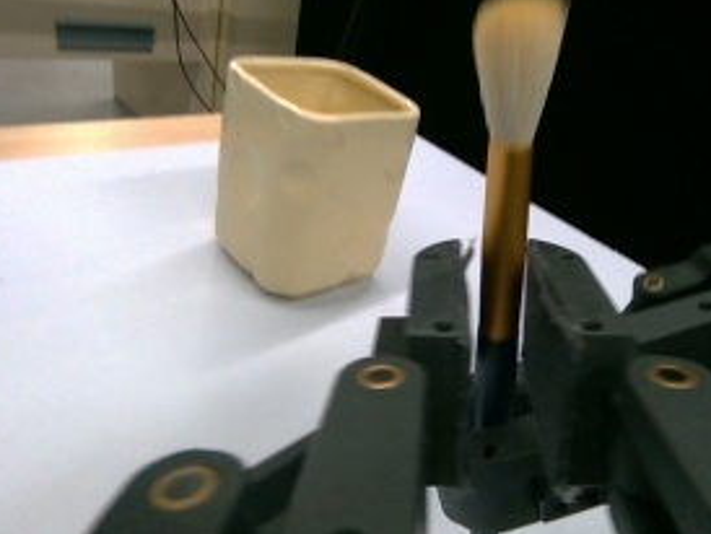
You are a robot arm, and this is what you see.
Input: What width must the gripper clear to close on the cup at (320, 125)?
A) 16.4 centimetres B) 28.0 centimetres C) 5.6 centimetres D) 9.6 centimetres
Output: D
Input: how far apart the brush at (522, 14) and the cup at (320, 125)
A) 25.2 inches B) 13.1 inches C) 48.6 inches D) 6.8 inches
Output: D
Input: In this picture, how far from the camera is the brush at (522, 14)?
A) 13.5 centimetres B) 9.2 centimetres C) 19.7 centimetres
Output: B
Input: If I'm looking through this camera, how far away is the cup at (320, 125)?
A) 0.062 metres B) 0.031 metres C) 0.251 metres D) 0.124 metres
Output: C
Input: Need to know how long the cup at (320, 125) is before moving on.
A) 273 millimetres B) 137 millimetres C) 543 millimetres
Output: B
